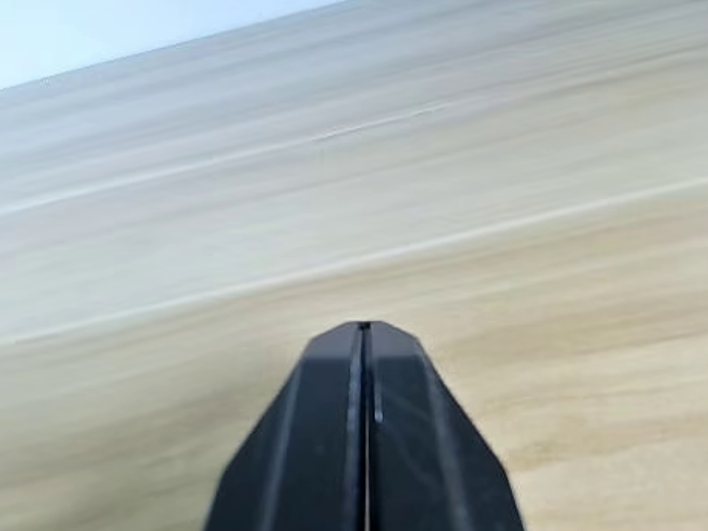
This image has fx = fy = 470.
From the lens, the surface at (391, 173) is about 8 inches away.
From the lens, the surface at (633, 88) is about 9 inches away.
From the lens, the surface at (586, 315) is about 5 inches away.
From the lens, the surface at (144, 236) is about 8 inches away.
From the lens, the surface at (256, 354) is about 5 inches away.
